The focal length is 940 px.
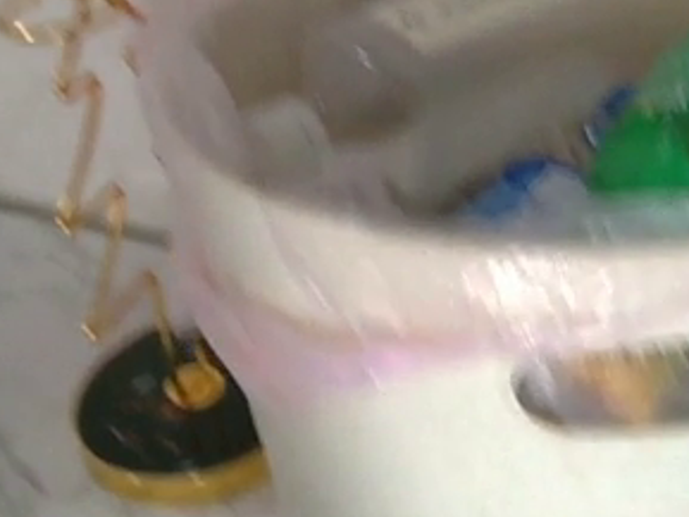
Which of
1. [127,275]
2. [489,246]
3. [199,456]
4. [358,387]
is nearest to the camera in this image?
[489,246]

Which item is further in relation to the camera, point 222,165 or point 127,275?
point 127,275

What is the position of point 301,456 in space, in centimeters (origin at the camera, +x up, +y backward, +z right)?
(-5.4, -26.4, -1.2)

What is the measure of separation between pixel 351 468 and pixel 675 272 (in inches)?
4.13

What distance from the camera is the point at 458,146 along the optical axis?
310 mm

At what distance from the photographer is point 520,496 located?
234mm

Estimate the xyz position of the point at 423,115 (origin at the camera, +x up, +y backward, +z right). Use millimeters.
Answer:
(47, -302, 26)

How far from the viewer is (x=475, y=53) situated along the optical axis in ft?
0.983

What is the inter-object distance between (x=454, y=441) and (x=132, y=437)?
376 millimetres

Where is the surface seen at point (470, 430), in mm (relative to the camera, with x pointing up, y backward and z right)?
(-39, -222, 29)

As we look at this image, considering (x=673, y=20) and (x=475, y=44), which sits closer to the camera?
(x=475, y=44)

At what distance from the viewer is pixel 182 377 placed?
0.602 m

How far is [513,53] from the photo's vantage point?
0.309m

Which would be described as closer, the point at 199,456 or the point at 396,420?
the point at 396,420

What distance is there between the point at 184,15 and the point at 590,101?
0.489 feet

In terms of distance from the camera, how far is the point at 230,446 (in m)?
0.548

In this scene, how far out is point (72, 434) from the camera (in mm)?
603

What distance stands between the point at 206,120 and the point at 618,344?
0.402 feet

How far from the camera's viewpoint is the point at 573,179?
27.2cm

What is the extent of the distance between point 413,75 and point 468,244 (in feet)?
0.385

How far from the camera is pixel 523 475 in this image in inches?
9.02

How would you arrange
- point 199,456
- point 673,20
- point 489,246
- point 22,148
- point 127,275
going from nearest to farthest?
point 489,246 → point 673,20 → point 199,456 → point 127,275 → point 22,148

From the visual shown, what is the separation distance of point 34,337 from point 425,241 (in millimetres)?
557
